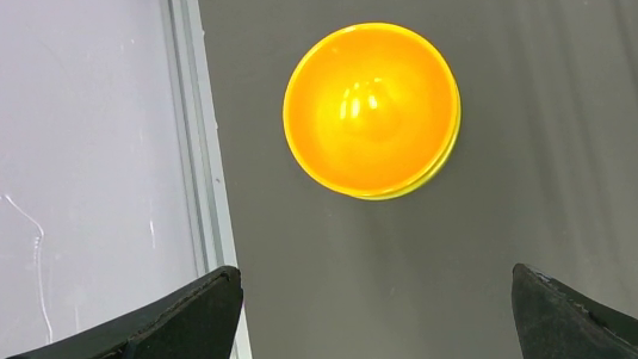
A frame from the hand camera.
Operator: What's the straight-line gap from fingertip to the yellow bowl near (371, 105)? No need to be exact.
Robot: 20 centimeters
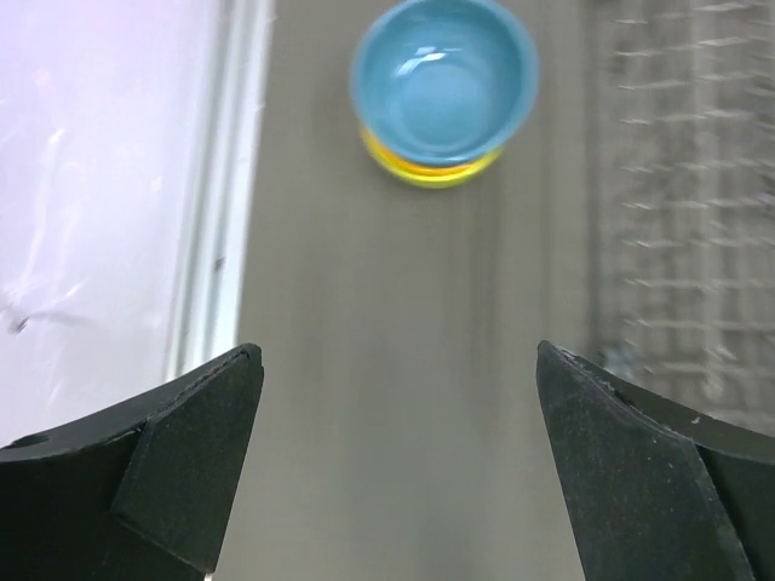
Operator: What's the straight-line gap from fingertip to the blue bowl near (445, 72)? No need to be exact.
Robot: 26 centimeters
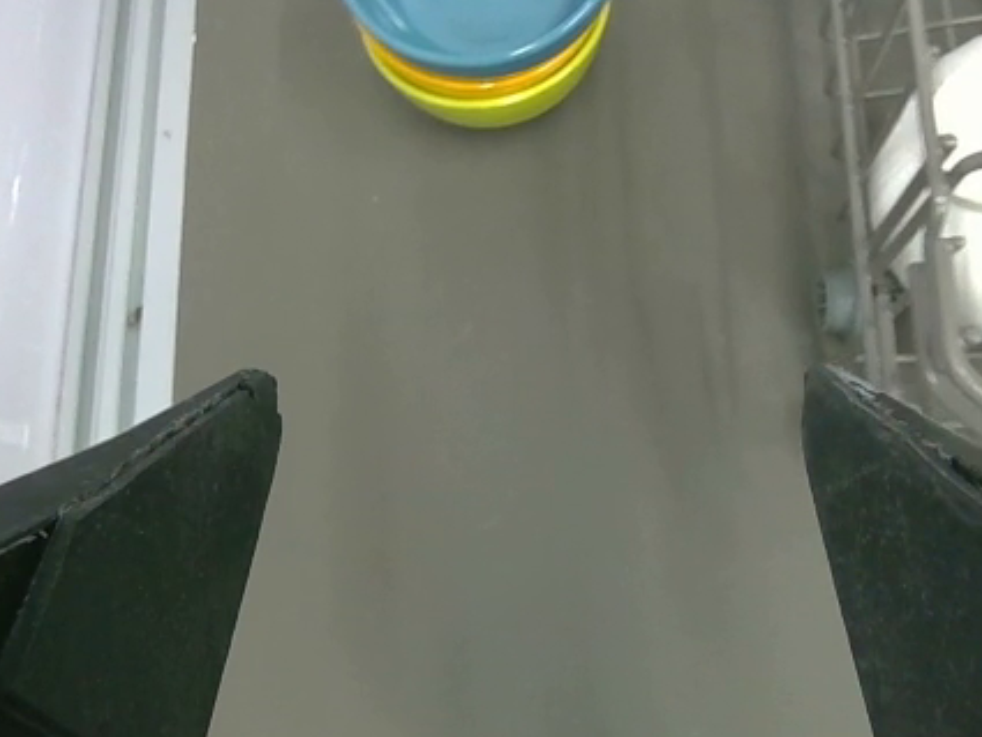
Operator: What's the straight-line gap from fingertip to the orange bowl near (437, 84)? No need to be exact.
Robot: 24 centimeters
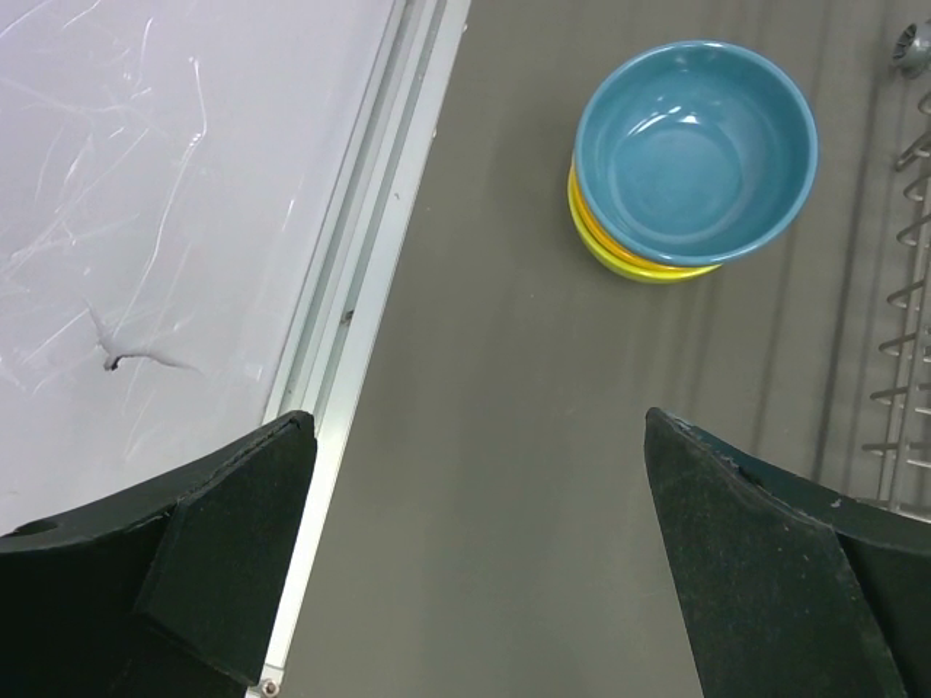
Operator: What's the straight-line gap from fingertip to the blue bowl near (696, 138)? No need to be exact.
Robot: 25 centimeters
